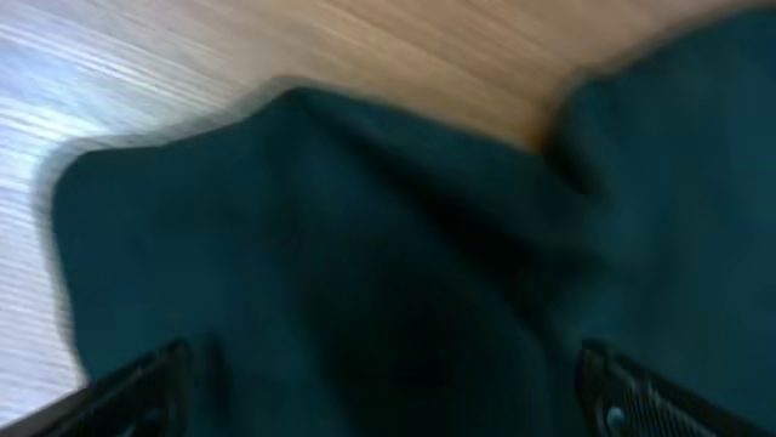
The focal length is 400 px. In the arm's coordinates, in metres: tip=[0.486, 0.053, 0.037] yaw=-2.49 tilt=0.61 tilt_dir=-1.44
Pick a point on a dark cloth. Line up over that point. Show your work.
Dark cloth: pixel (386, 262)
Where the gripper would land: (339, 318)
Error right in the image ≈ 0.017 m
Error up in the image ≈ 0.021 m
Image right, in the arm's axes = (cos(yaw), sin(yaw)) = (cos(-2.49), sin(-2.49)) = (-0.795, -0.606)
Image up, in the arm's axes = (-sin(yaw), cos(yaw)) = (0.606, -0.795)
Move = error right · image right + error up · image up = 0.017 · (-0.795, -0.606) + 0.021 · (0.606, -0.795) = (-0.001, -0.027) m
Goal = tip + move = (0.486, 0.053) + (-0.001, -0.027) = (0.485, 0.026) m
Distance to move = √((-0.001)² + (-0.027)²) = 0.027 m
Lined up already (within 0.02 m)? 0.027 ≥ 0.02, so no
